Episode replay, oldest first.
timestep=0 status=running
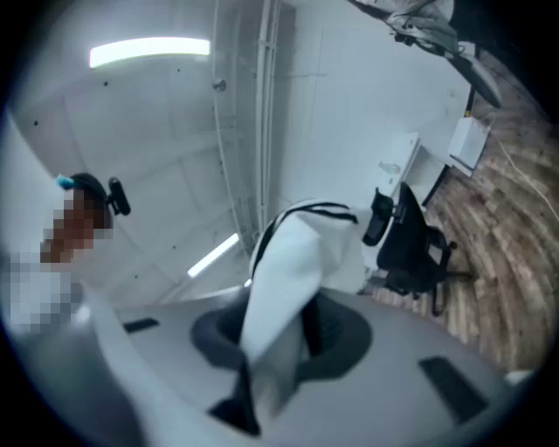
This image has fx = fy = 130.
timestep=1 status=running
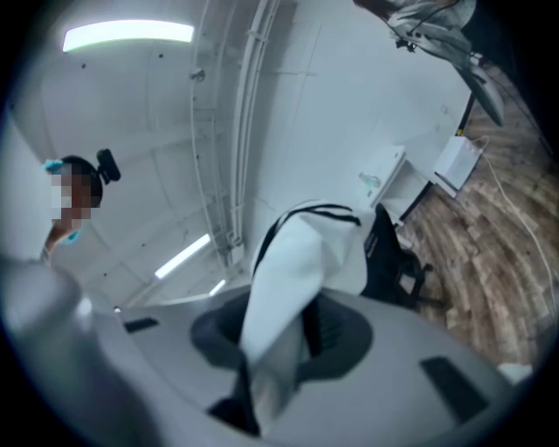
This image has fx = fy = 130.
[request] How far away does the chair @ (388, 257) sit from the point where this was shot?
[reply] about 0.58m
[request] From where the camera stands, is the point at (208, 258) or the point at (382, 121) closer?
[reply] the point at (382, 121)
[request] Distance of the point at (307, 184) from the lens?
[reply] about 2.17m
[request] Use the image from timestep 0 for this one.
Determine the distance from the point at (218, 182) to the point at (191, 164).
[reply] about 0.72m
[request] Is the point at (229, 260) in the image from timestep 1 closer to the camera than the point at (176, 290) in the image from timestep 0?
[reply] no
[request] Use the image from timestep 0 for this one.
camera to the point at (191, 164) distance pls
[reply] about 2.13m
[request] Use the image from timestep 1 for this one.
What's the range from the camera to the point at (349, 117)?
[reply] about 1.33m
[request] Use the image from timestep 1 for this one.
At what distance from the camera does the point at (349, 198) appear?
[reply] about 1.90m
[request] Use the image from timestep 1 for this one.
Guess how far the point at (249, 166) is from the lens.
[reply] about 2.66m
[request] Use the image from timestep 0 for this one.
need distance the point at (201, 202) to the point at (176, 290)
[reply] about 2.31m
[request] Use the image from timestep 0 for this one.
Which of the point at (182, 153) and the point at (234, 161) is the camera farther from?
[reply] the point at (234, 161)
